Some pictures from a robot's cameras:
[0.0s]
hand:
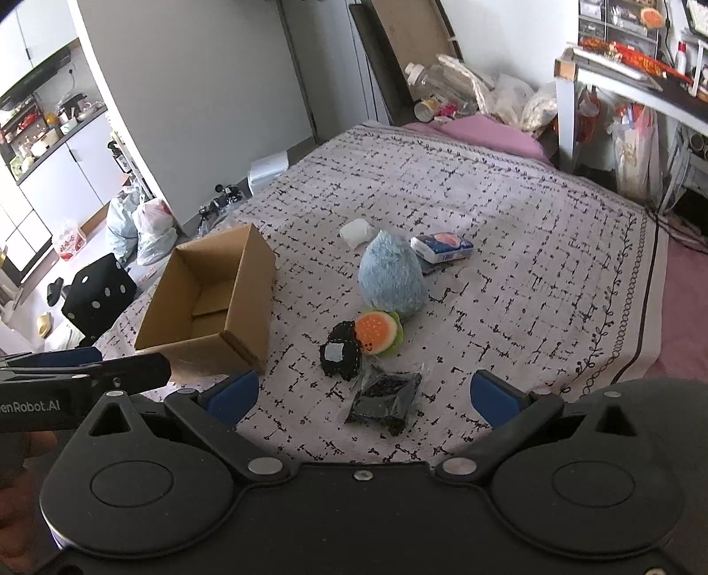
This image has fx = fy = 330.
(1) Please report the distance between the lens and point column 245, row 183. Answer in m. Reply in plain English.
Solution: About 1.518 m.
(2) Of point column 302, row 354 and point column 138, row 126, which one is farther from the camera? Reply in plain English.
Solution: Point column 138, row 126 lies farther out.
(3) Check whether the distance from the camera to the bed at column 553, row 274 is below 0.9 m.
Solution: Yes
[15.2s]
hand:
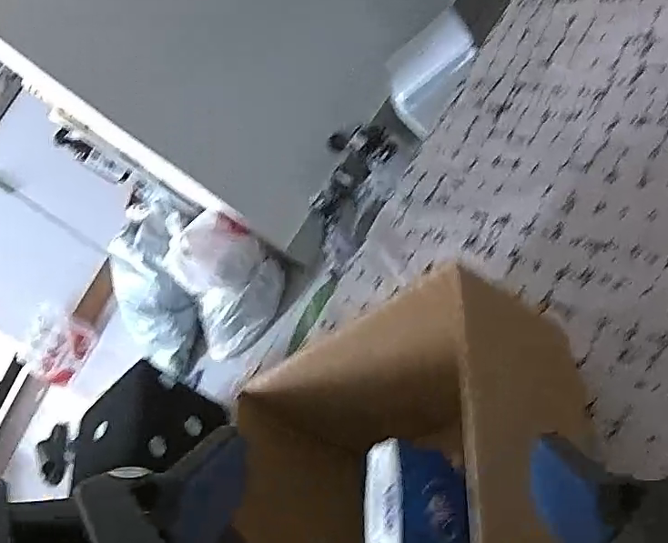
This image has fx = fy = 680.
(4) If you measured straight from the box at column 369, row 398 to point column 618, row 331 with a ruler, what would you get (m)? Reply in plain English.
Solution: Around 0.129 m, point to point.
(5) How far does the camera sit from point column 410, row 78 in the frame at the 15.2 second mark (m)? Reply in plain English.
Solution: Maybe 1.323 m.
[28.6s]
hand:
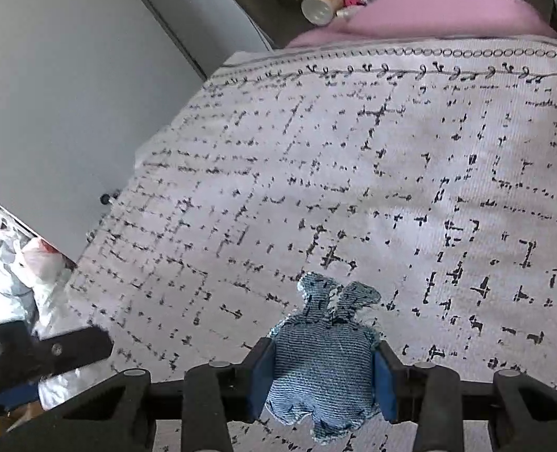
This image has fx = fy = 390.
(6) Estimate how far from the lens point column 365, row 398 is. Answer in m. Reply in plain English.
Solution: Estimated at 0.116 m.
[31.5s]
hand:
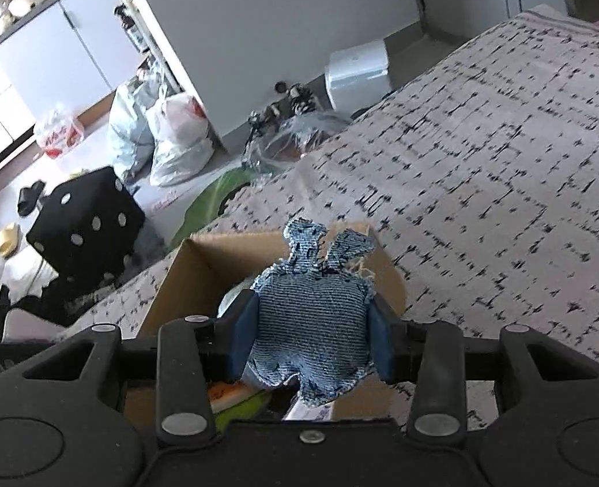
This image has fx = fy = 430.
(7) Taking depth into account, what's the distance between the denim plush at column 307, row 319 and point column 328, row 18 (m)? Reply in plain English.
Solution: Around 1.412 m.
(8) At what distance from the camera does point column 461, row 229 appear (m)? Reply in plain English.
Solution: I'd say 0.343 m.
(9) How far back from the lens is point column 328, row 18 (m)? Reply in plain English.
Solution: Looks like 1.306 m.
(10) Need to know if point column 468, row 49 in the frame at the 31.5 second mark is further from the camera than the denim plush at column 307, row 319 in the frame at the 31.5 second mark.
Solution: Yes
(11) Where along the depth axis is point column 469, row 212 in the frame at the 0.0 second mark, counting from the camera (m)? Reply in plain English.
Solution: Maybe 0.502 m.
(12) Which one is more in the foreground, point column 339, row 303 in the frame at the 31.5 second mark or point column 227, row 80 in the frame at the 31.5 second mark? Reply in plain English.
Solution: Point column 339, row 303 in the frame at the 31.5 second mark, it seems.
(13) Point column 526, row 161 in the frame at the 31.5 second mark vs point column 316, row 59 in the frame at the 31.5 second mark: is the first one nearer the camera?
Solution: Yes
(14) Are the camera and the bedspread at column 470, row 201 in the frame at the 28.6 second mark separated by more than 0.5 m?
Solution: No
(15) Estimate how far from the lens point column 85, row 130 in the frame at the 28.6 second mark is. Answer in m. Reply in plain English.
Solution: 1.271 m from the camera.
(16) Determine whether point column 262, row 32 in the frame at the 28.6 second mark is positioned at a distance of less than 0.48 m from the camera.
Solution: No
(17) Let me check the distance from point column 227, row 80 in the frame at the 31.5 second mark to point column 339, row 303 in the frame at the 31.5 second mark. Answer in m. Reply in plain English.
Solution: I'd say 1.297 m.
